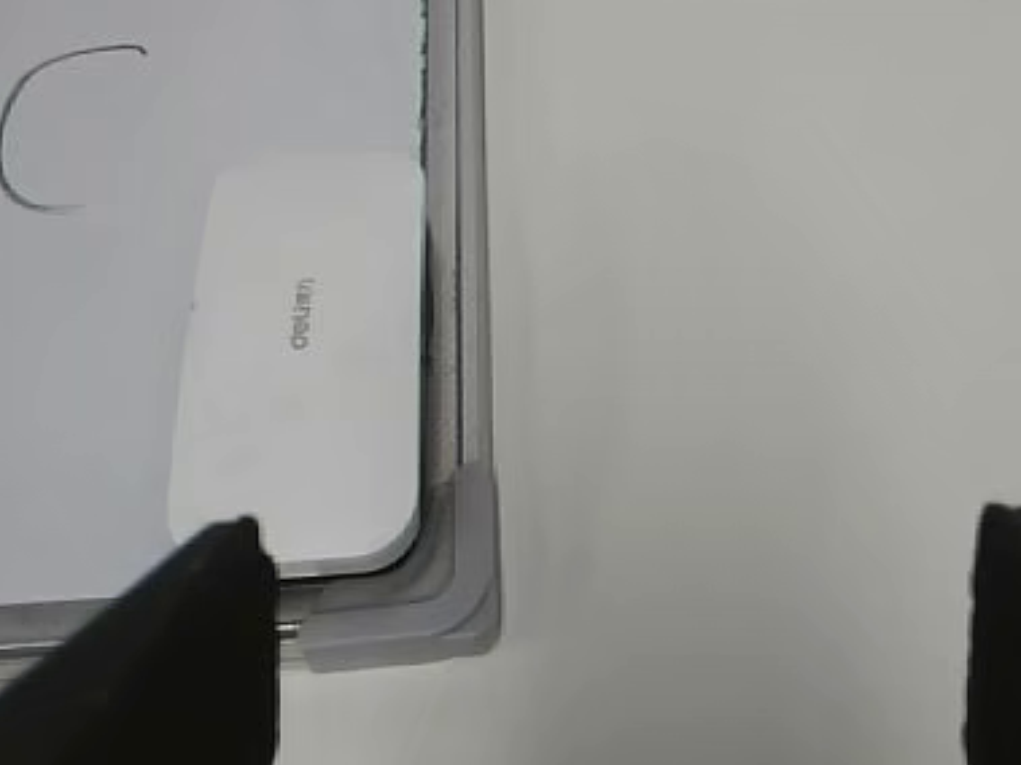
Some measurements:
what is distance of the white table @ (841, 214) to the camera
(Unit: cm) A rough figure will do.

41 cm

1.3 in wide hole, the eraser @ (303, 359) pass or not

Nope

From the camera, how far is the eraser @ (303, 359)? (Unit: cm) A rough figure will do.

34 cm

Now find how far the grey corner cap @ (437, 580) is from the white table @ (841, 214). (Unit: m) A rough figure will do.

0.17 m

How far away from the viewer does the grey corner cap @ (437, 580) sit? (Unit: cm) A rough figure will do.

33 cm

